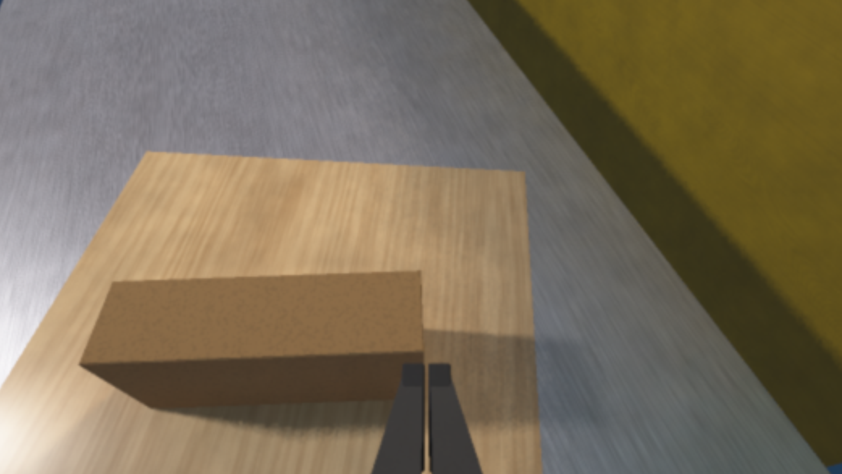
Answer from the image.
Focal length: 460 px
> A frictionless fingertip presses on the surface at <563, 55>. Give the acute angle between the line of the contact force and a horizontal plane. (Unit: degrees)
0
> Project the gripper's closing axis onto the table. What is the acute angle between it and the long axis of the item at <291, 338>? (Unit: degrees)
2
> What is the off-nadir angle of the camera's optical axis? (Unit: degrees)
37
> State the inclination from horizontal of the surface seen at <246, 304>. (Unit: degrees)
0
